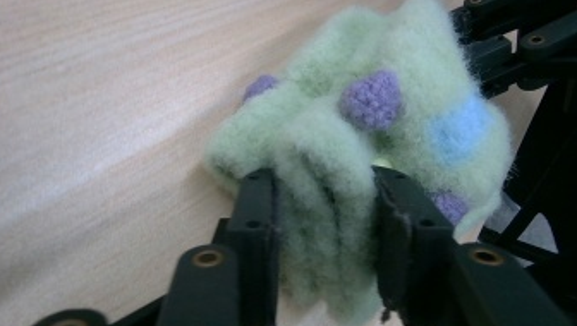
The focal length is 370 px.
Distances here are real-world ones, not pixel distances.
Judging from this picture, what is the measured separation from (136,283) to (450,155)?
0.092m

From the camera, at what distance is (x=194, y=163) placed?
0.109 meters

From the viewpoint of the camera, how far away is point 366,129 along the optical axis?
10.1cm

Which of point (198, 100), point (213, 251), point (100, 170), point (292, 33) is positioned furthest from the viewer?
point (292, 33)

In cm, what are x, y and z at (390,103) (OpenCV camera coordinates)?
(2.9, -1.7, 10.7)

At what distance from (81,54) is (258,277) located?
0.268ft

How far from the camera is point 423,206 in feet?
0.245

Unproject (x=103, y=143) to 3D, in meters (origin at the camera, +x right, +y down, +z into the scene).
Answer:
(-0.048, -0.005, 0.098)

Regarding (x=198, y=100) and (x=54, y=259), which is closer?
(x=54, y=259)

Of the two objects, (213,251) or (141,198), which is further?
(141,198)

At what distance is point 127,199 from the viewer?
0.312 ft

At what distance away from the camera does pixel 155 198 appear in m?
0.099

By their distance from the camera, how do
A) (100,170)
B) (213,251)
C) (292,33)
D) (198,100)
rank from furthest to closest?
(292,33) → (198,100) → (100,170) → (213,251)

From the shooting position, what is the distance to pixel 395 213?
0.074m

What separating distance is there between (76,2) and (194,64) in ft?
0.122

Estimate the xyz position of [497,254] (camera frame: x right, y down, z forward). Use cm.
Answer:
(3.7, 1.6, 6.4)

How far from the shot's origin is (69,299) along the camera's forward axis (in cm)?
8.1

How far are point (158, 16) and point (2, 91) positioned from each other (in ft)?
0.173

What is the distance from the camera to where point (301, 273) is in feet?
0.304

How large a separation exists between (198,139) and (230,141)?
0.021m

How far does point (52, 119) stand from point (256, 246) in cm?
6.5

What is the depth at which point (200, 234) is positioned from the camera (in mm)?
102

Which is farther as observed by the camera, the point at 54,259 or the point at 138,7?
the point at 138,7
